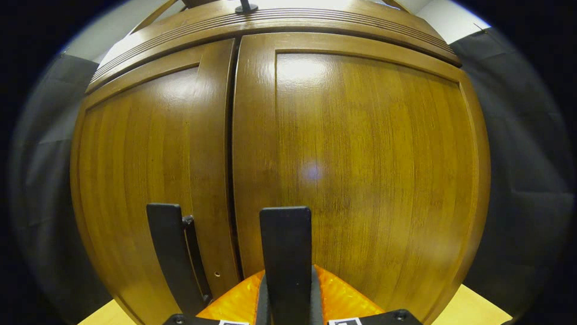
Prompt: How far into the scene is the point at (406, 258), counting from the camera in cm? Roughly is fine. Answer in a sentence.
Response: The distance from the camera to the point at (406, 258) is 13cm.

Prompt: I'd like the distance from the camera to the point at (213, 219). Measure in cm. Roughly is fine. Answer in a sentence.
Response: The picture puts the point at (213, 219) at a depth of 13cm.

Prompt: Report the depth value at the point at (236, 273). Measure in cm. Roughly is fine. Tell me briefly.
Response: The point at (236, 273) is at a depth of 12cm.

